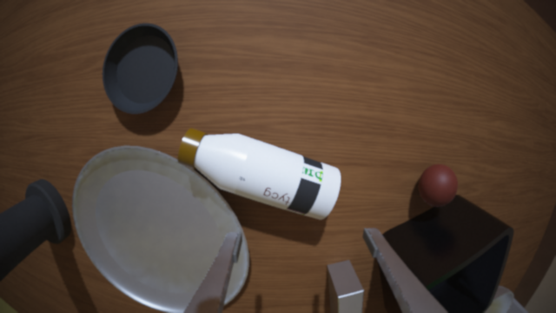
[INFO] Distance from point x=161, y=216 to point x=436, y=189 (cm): 26.7
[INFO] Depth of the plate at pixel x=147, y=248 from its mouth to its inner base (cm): 1.4
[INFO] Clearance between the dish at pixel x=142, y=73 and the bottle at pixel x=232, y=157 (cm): 3.5
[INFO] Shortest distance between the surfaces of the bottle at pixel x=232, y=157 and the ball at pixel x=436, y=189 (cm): 9.3
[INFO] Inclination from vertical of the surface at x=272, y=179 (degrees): 79
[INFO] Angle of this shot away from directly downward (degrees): 14
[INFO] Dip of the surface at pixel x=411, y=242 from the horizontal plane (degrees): 90
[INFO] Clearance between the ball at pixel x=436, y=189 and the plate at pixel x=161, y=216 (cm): 17.4
